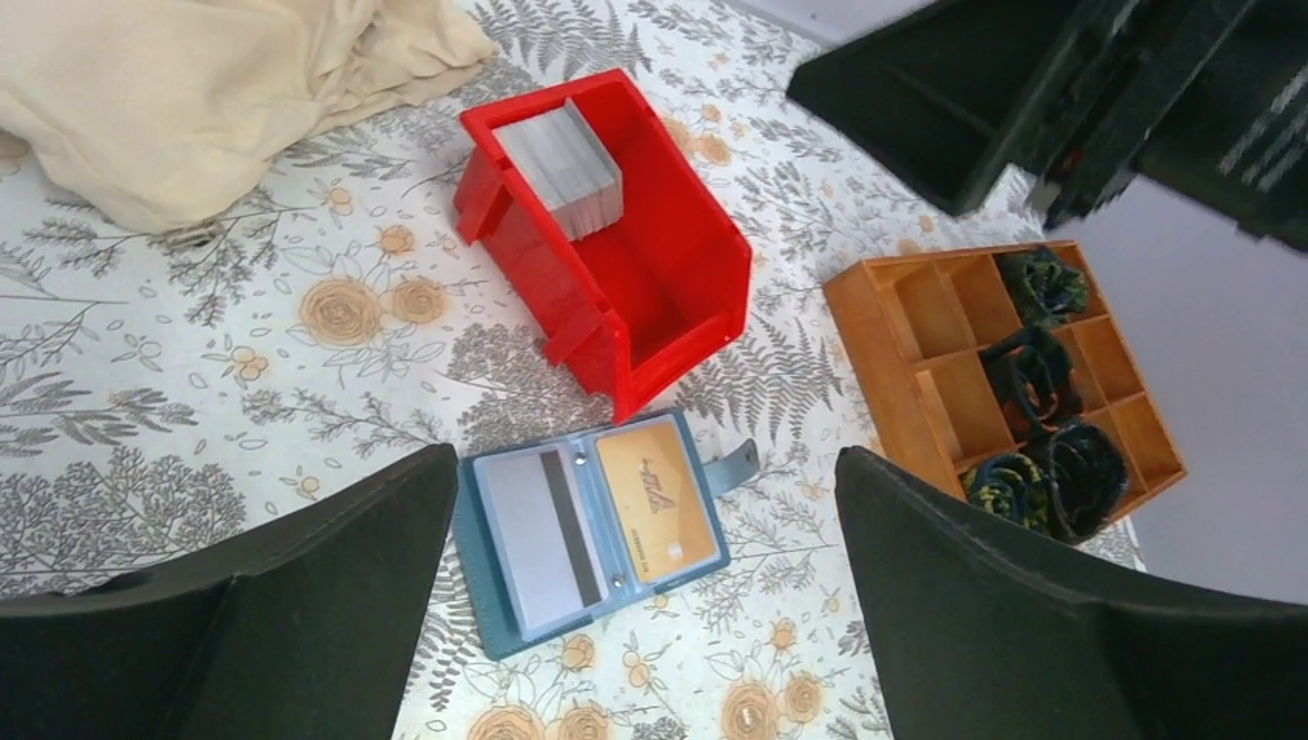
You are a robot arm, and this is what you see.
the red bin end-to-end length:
18.4 centimetres.
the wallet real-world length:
15.4 centimetres.
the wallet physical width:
10.0 centimetres.
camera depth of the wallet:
36.8 centimetres.
